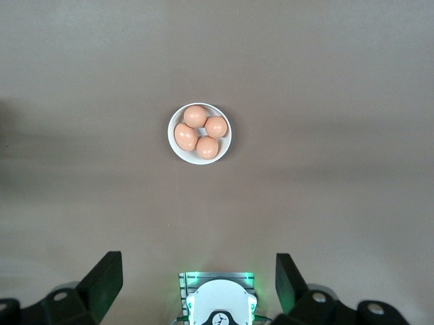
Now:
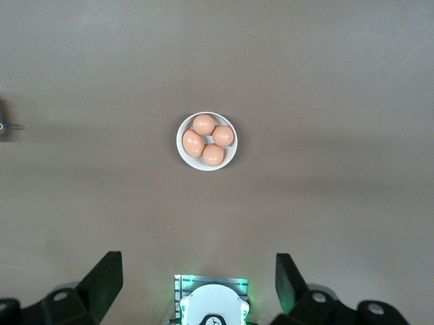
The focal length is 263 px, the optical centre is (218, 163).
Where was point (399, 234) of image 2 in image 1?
[407, 217]
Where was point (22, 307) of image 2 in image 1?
on the gripper
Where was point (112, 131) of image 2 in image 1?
[101, 130]
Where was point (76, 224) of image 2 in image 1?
[74, 227]
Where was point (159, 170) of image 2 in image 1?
[153, 167]
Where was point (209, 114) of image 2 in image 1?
[200, 105]
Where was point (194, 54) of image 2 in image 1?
[180, 43]
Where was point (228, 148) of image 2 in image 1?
[223, 139]
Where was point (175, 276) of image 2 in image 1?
[180, 274]
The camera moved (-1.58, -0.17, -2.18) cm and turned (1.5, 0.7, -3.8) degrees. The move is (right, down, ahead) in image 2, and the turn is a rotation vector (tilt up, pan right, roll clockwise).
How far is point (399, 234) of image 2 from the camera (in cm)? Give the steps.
Same point in image 1: (407, 217)
Lens distortion: small
With the camera's turn undone = (407, 217) rotated by (-1.5, -0.7, 3.8) degrees = (399, 236)
Disparity in y = 236 - 234 = 2 px, too small to triangulate
Depth: about 62.1 cm
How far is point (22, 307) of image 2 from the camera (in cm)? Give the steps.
Same point in image 1: it moves with the camera, so can't triangulate
Depth: about 75.3 cm
